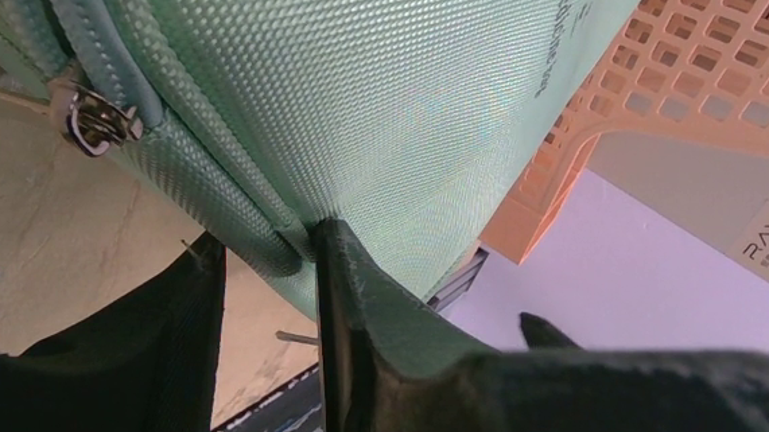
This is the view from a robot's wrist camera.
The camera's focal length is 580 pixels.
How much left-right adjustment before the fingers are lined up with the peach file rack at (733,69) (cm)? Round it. Right 26 cm
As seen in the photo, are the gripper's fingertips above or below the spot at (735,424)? Above
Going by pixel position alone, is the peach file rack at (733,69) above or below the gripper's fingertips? Above
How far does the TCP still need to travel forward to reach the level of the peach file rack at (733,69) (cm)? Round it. Roughly 18 cm
